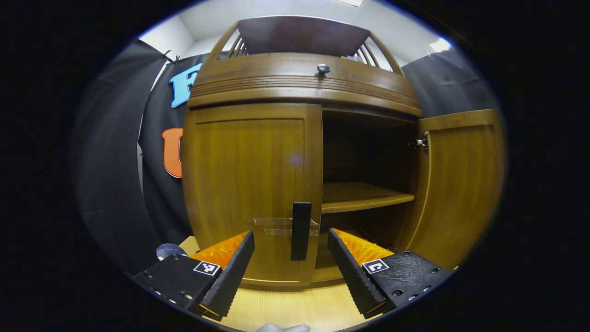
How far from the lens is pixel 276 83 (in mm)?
219

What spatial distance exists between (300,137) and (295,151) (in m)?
0.026

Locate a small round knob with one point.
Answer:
(323, 69)

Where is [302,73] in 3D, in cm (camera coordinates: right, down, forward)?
(1.8, -20.1, 22.0)

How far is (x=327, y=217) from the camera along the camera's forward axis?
0.601 meters

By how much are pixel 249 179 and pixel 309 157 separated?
0.344ft

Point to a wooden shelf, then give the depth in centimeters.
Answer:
(364, 196), 30.6 centimeters

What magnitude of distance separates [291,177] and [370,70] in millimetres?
321

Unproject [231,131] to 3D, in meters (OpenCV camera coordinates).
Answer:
(-0.104, -0.071, 0.225)

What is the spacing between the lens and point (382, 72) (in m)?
0.228

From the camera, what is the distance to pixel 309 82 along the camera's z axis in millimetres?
221

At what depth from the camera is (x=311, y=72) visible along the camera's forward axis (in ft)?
0.725

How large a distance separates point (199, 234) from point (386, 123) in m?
0.529

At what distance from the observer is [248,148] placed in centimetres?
22.9

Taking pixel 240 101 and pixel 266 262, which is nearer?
pixel 240 101

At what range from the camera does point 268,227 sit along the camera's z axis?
241 mm

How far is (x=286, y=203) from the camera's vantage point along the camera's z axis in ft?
0.781

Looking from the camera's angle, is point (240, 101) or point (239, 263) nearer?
point (239, 263)

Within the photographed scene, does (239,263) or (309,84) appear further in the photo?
(309,84)
